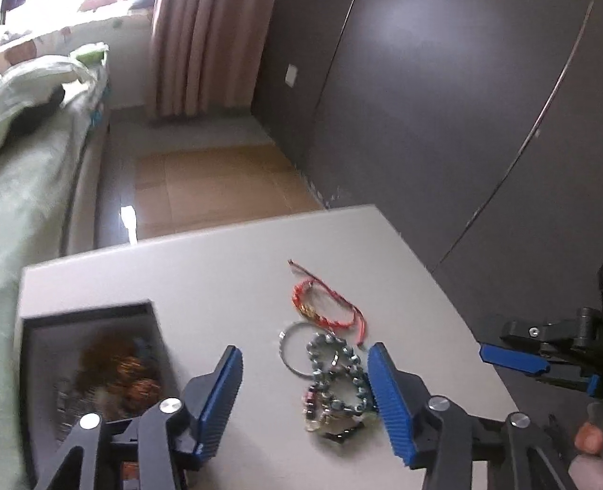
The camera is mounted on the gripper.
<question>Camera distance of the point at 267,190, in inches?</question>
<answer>roughly 44.6 inches</answer>
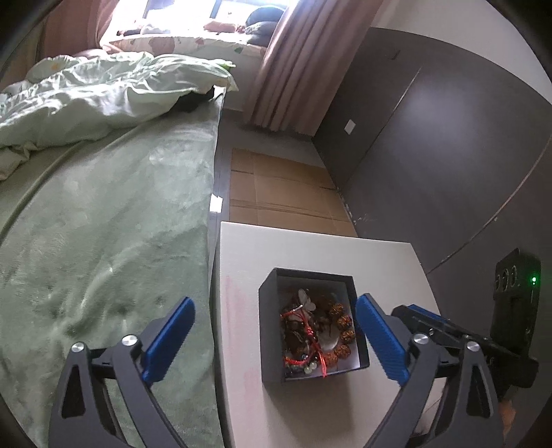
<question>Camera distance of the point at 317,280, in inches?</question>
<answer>roughly 9.4 inches</answer>
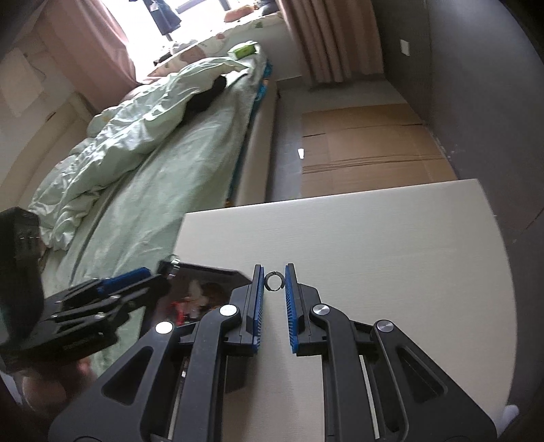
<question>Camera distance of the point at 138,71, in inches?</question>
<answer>roughly 45.7 inches</answer>
